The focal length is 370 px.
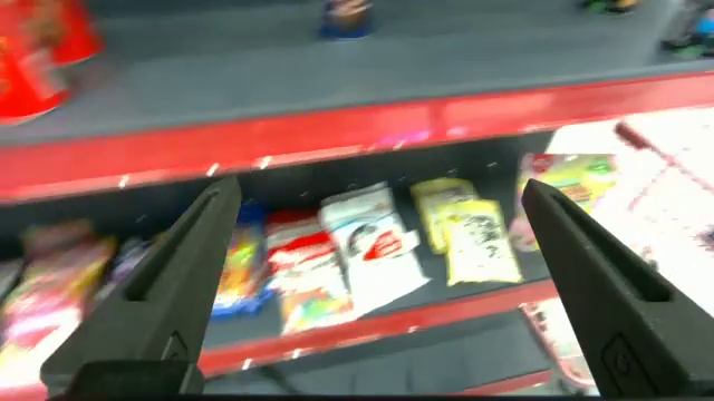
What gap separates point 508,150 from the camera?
0.824 meters

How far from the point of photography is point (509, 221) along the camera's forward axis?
77.4cm

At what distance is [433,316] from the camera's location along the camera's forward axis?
65.8 cm

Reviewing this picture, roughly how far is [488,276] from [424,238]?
0.459 feet

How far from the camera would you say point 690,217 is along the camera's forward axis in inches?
23.86

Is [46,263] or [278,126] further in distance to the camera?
[46,263]

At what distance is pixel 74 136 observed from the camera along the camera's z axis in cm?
29.7

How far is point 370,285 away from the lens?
2.110ft

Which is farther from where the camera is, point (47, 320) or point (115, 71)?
point (47, 320)

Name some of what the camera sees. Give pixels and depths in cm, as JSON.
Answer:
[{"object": "snack packets", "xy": [368, 241], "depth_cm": 67.7}]

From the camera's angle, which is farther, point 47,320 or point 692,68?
point 47,320

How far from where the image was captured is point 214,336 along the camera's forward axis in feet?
1.957

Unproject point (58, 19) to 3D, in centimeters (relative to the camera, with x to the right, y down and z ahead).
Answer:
(-29.2, -18.6, 35.9)

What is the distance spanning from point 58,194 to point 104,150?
0.180ft

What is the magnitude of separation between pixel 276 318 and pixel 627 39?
2.055 ft

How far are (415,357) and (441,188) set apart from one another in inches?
18.54

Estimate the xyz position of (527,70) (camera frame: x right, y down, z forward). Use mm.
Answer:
(174, -138, 366)

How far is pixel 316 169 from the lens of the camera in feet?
2.447
